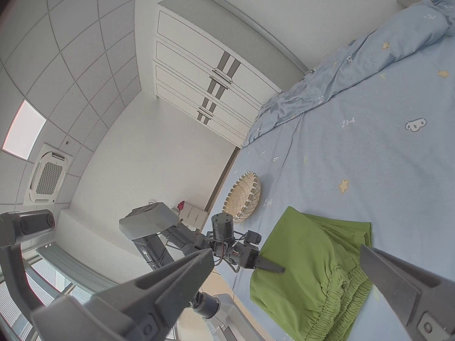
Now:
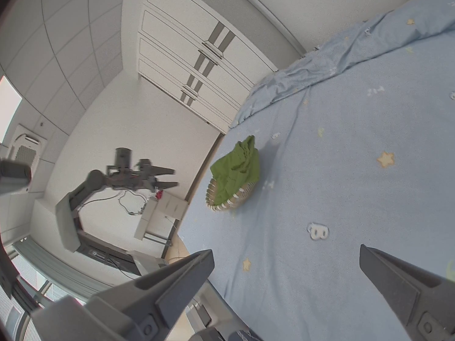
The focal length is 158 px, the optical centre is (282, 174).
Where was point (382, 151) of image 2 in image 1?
[342, 179]
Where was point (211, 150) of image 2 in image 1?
[228, 163]
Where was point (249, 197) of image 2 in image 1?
[253, 212]
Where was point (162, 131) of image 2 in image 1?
[182, 147]
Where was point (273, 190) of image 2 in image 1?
[270, 206]
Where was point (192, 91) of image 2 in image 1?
[208, 112]
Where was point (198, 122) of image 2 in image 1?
[215, 137]
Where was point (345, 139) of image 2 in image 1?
[320, 167]
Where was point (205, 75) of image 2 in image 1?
[218, 97]
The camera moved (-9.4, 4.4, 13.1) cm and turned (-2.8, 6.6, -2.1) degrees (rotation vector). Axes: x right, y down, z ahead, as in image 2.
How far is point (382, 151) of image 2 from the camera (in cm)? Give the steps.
Match in image 1: (342, 179)
Lens distortion: too large to triangulate
Estimated depth ~ 29.0 cm
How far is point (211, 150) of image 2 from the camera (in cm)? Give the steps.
Match in image 1: (228, 163)
Lens distortion: small
With the camera's turn undone = (228, 163) rotated by (2.8, -6.6, 2.1) degrees = (207, 152)
Shift in x = 207 - 211 = -4 px, too small to triangulate
Estimated depth ~ 349.9 cm
